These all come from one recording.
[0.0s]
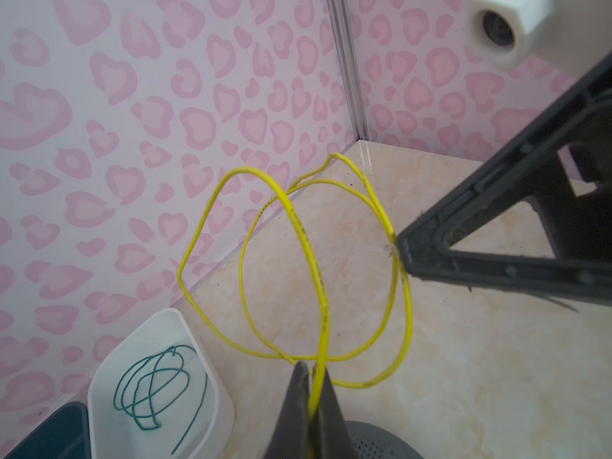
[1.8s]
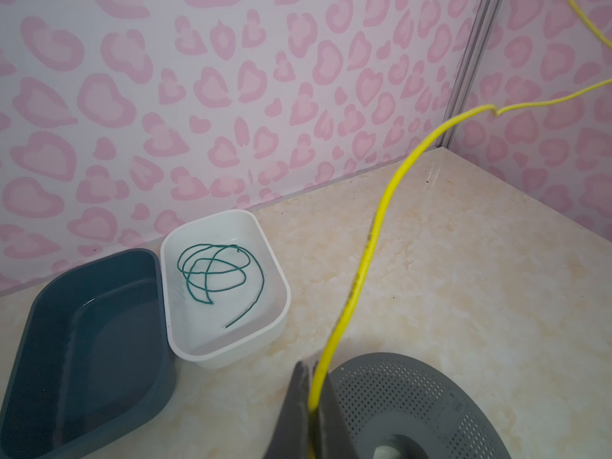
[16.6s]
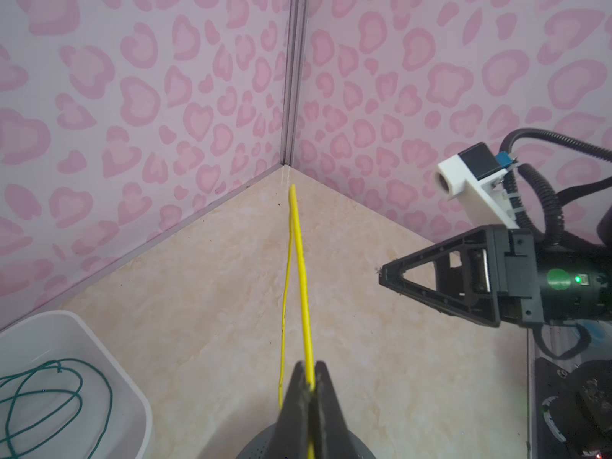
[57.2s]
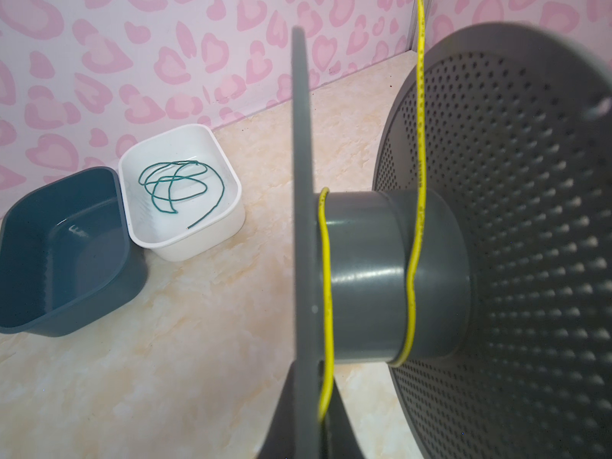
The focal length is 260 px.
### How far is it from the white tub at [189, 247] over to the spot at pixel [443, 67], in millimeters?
That's roughly 359 mm.

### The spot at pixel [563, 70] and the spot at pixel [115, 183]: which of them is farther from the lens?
The spot at pixel [115, 183] lies farther out.

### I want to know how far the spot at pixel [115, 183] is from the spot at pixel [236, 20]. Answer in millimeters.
Straight line: 372 mm.

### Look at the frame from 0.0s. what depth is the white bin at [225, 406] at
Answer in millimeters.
Its depth is about 336 mm.

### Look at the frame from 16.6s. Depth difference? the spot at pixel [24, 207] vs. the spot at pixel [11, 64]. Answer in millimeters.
Depth difference is 63 mm.

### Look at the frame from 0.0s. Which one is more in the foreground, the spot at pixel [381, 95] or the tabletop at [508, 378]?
The tabletop at [508, 378] is closer to the camera.

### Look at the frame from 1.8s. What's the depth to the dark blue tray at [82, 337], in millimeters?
About 390 mm.

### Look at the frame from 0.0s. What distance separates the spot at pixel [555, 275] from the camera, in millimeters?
69 mm from the camera.

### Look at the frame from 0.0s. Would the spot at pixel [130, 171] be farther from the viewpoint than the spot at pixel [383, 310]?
Yes.

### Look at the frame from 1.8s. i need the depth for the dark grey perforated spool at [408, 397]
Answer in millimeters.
Approximately 268 mm.

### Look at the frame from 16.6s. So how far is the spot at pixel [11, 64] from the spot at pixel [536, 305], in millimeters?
Somewhere around 571 mm.

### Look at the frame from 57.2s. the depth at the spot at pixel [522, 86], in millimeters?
Its depth is about 76 mm.

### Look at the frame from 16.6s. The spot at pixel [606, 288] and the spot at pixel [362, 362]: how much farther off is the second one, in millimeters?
It's 245 mm farther away.

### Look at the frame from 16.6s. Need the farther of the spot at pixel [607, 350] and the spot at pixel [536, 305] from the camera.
The spot at pixel [607, 350], it's more distant.

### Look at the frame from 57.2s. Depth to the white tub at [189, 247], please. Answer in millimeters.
The depth is 372 mm.

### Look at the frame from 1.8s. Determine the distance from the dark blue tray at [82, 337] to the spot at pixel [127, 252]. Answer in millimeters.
It comes to 130 mm.

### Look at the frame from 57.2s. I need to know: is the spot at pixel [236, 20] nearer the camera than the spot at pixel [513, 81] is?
No.

